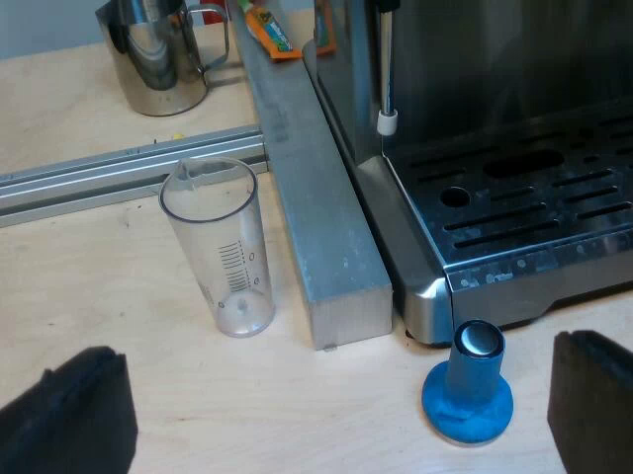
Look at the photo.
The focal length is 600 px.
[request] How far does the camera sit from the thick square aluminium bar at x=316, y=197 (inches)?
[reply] About 16.0 in.
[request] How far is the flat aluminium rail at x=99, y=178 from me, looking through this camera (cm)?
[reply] About 47.8 cm.
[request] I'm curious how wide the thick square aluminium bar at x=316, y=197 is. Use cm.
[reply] About 5.1 cm.
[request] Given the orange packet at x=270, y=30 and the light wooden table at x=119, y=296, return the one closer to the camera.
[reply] The light wooden table.
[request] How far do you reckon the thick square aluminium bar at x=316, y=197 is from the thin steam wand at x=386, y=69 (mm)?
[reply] About 94 mm.
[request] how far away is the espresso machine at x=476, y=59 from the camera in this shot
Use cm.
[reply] About 39.1 cm.
